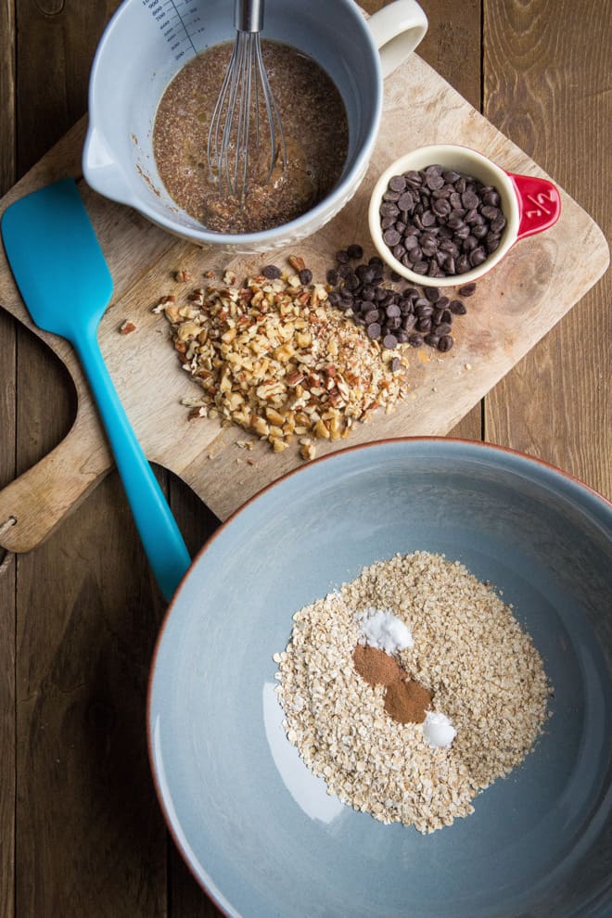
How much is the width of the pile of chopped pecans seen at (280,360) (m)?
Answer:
That'd be about 0.088 m.
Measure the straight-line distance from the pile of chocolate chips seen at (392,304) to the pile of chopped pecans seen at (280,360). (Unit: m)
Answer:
I get 0.070 m.
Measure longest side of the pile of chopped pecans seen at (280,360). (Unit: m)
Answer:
around 0.142 m
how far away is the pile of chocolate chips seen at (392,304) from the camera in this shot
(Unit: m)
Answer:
Its depth is about 0.650 m.
